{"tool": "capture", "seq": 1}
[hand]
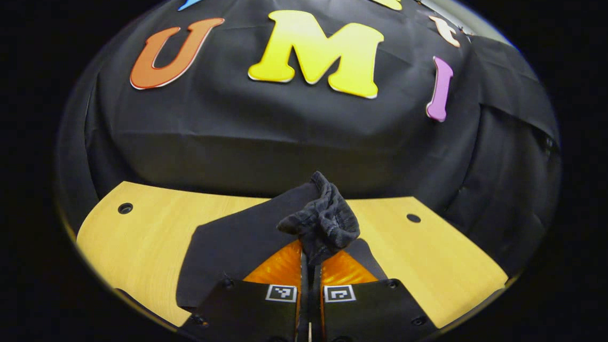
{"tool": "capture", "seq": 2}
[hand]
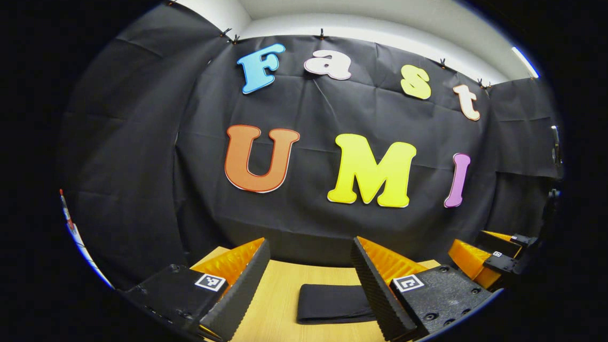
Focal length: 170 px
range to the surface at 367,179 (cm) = 61.9
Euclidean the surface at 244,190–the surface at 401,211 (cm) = 64.3
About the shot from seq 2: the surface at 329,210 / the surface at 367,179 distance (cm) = 20.0
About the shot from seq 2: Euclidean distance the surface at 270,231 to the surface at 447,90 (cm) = 126.2
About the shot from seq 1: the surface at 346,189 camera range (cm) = 52.9
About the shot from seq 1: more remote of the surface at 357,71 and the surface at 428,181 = surface at 428,181
